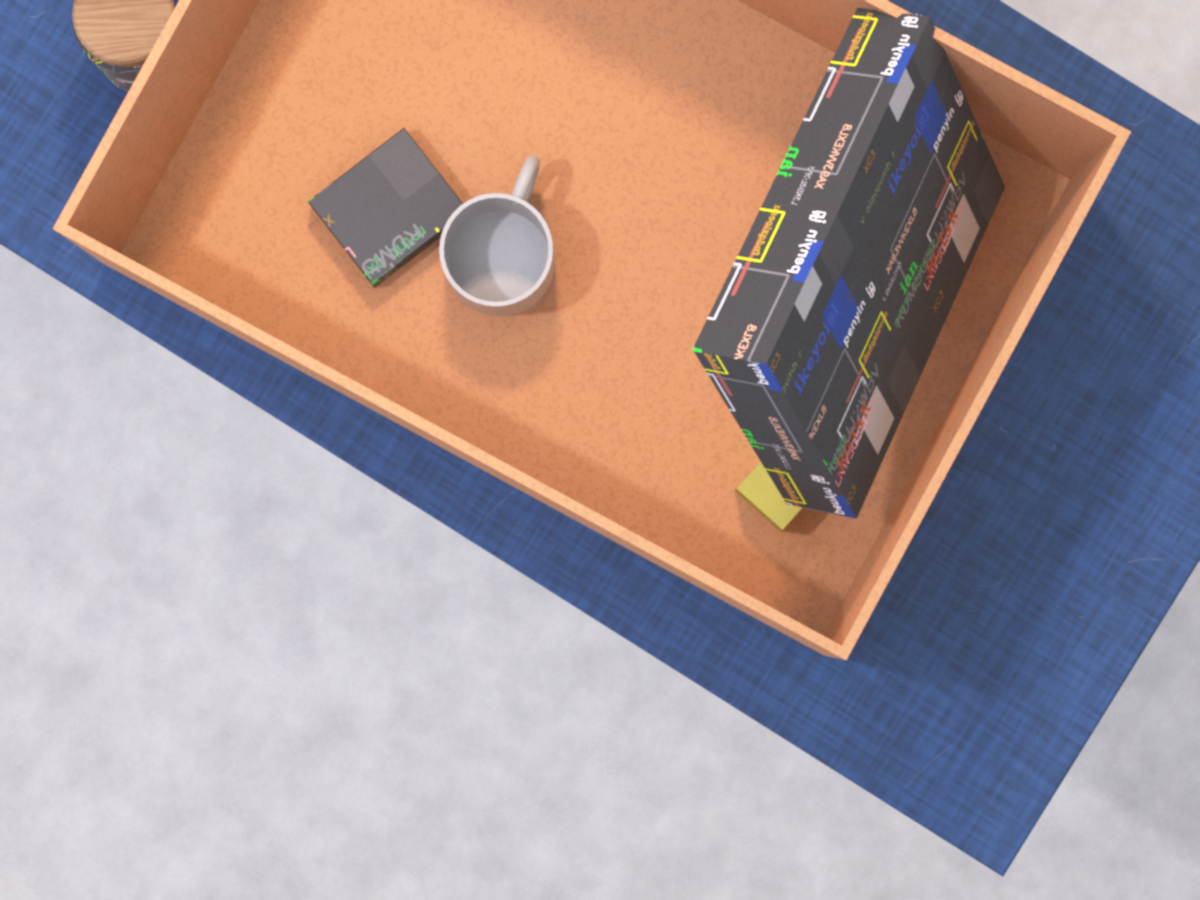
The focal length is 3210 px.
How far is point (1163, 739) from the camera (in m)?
3.185
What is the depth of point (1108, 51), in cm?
321.9
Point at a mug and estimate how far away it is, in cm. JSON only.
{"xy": [499, 249], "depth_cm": 234.9}
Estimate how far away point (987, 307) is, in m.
2.350
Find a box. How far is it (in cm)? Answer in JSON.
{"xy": [387, 207], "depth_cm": 232.6}
